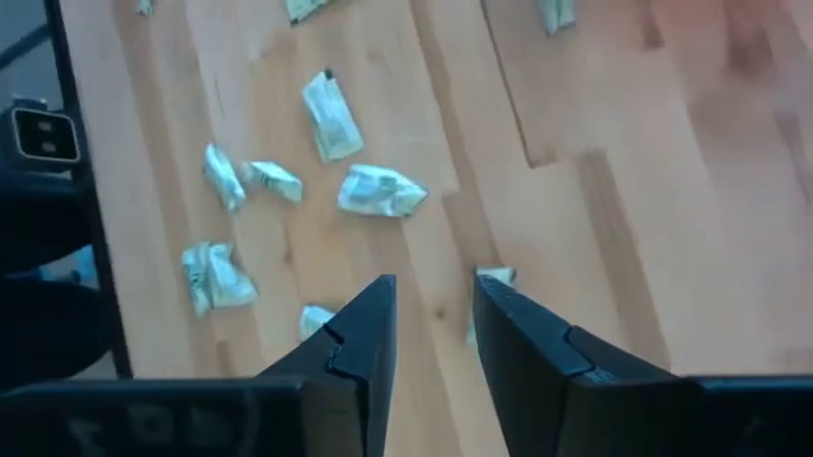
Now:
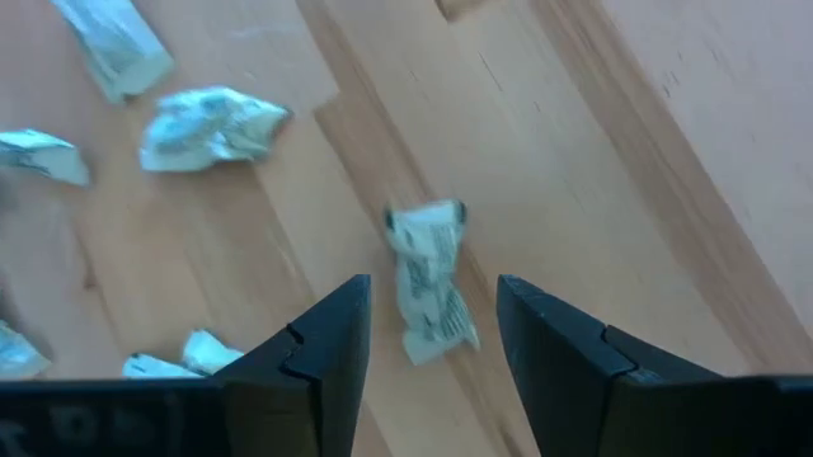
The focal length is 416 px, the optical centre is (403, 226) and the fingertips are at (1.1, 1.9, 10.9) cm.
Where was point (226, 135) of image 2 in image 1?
[392, 201]
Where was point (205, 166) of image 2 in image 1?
[374, 214]
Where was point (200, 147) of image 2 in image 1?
[376, 204]
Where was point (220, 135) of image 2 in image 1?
[389, 200]
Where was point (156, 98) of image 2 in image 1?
[350, 164]
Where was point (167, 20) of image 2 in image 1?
[366, 121]
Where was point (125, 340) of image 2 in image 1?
[304, 295]
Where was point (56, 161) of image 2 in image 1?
[289, 189]
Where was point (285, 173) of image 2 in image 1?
[418, 228]
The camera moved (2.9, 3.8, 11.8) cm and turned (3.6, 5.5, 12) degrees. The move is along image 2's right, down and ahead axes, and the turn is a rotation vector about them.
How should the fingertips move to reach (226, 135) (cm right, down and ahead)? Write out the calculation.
Match in image 1: (392, 201)
Lens distortion: small
With the camera's turn undone = (392, 201) rotated by (-3.6, -5.5, -12) degrees = (350, 234)
Parallax in x = 350 - 226 = 124 px
Pixels from centre = 350 - 403 = -53 px
Depth = (focal length * move right - pixels from centre * move ahead) / parallax = (416 * 2.9 - (-53) * 11.8) / 124 = (1206.4 - (-625.4)) / 124 = 1831.8 / 124 = 14.8 cm
Right of the camera = (x - centre x) * depth / focal length = (226 - 403) * 14.8 / 416 = -6.3 cm
Down from the camera = (y - centre y) * depth / focal length = (135 - 226) * 14.8 / 416 = -3.2 cm
Offset = (right, down, depth) - fingertips = (-6.3, -3.2, 14.8) - (1.1, 1.9, 10.9) = (-7.4, -5.1, 3.9) cm
Between the fingers? no
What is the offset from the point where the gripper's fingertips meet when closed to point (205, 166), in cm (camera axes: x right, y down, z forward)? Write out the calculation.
Match in image 1: (374, 214)
Lens distortion: small
With the camera's turn undone = (374, 214) rotated by (-3.6, -5.5, -12) degrees = (335, 251)
Parallax in x = 335 - 205 = 130 px
Pixels from centre = 335 - 403 = -68 px
Depth = (focal length * move right - pixels from centre * move ahead) / parallax = (416 * 2.9 - (-68) * 11.8) / 130 = (1206.4 - (-802.4)) / 130 = 2008.8 / 130 = 15.5 cm
Right of the camera = (x - centre x) * depth / focal length = (205 - 403) * 15.5 / 416 = -7.4 cm
Down from the camera = (y - centre y) * depth / focal length = (166 - 226) * 15.5 / 416 = -2.2 cm
Offset = (right, down, depth) - fingertips = (-7.4, -2.2, 15.5) - (1.1, 1.9, 10.9) = (-8.5, -4.1, 4.6) cm
Between the fingers? no
